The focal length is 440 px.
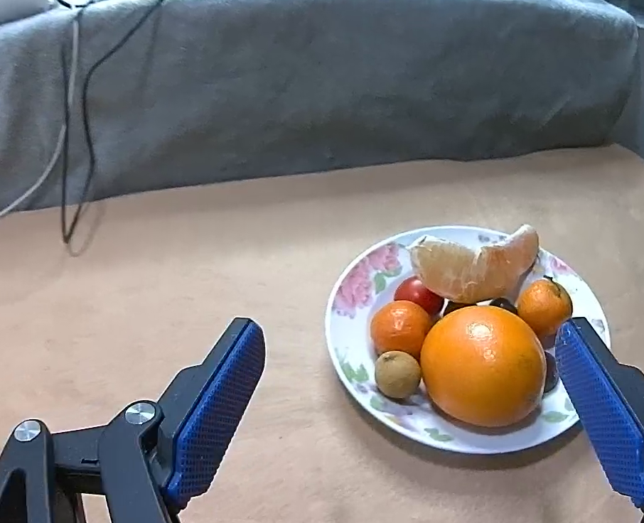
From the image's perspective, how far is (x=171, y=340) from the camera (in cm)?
28.7

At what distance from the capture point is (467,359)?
0.199m

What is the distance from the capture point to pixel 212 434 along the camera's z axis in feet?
0.297

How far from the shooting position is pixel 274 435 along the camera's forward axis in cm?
23.5

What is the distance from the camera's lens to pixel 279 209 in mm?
391

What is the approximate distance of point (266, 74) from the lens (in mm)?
361

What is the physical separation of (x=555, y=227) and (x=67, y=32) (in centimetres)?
47.2

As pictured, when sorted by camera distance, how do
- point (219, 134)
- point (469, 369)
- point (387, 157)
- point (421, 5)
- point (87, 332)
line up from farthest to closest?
point (387, 157) → point (219, 134) → point (421, 5) → point (87, 332) → point (469, 369)

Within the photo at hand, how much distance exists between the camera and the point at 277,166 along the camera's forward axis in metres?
0.428

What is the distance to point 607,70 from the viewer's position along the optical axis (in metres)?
0.386

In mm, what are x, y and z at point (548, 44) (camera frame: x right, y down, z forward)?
(229, -224, 369)

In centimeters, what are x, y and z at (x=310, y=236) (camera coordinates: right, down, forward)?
(-0.9, -2.0, 36.5)

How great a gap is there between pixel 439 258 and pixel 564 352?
5.93 inches

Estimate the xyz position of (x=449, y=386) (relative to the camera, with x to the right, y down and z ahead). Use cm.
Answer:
(6.0, 6.2, 20.2)

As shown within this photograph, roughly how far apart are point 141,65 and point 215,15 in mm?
80

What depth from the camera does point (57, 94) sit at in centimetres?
33.2

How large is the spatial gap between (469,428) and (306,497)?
0.306ft

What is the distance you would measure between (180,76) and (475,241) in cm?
28.6

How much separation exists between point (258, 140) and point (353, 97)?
0.325 feet

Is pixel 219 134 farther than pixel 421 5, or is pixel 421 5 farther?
pixel 219 134

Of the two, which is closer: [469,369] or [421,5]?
[469,369]

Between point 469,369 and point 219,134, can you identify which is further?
point 219,134

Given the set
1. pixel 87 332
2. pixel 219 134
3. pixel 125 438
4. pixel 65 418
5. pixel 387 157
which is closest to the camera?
pixel 125 438
